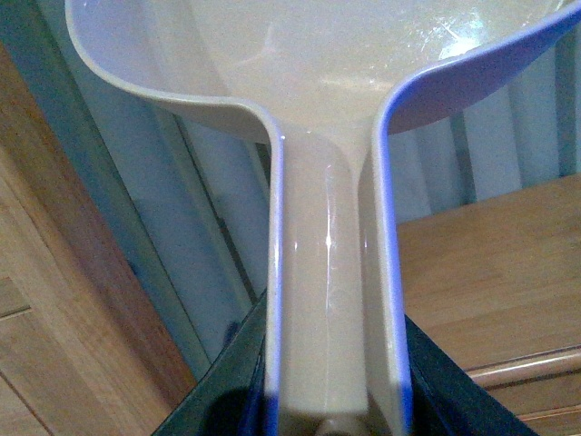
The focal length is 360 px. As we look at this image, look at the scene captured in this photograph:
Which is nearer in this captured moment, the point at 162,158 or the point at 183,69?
the point at 183,69

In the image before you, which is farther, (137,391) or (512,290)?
(512,290)

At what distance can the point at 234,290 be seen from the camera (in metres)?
0.82

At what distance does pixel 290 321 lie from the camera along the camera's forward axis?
0.08 meters

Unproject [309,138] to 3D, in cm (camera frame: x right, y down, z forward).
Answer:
(0.5, -2.3, 9.9)

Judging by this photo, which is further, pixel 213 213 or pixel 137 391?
pixel 213 213

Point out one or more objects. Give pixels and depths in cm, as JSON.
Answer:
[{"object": "pale beige dustpan", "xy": [318, 82], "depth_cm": 16.6}, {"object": "wooden panel", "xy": [54, 301], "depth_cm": 29.4}]

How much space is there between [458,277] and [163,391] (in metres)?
0.43

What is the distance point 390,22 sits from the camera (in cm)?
16.3

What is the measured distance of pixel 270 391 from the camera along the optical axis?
0.07m

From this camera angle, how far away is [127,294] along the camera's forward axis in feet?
1.10

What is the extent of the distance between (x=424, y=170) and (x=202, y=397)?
0.74 m

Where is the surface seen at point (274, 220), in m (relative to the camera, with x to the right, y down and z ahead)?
(-0.004, -0.001, 0.085)

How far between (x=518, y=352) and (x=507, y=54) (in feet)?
1.34

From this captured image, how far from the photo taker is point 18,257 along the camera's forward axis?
0.27m

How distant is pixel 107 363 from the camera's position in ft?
1.06

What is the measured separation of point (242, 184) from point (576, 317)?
548 millimetres

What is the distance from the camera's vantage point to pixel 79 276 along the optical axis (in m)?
0.29
